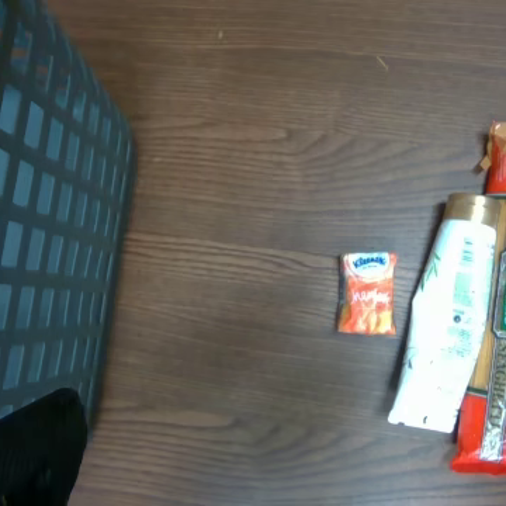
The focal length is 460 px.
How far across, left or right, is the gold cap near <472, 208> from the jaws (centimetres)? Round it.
14cm right or so.
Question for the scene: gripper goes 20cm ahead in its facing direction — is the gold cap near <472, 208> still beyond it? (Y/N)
Y
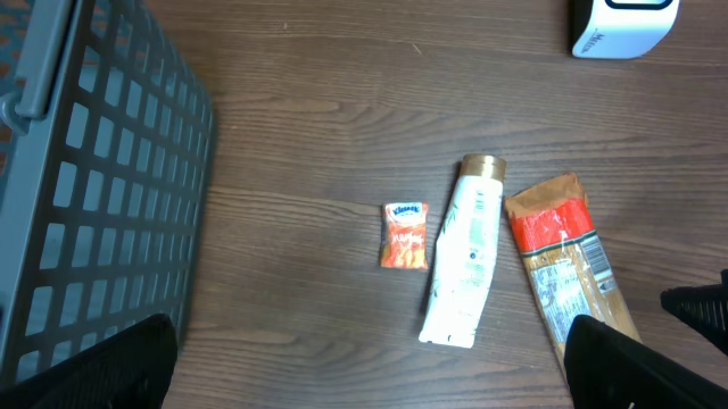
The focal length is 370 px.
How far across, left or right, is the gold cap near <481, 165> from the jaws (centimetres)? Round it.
13cm right or so.
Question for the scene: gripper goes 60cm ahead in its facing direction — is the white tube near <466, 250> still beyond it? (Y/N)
N
